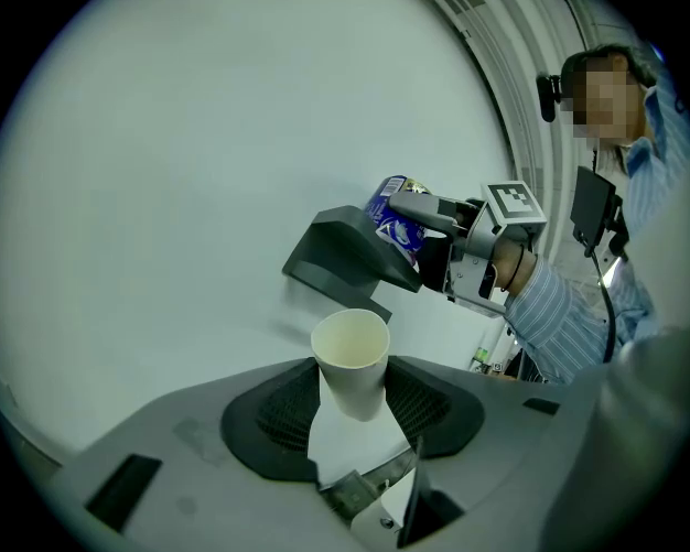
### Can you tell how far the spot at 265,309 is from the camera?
21.6 cm

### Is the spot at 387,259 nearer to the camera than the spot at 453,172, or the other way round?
the spot at 387,259

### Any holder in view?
yes

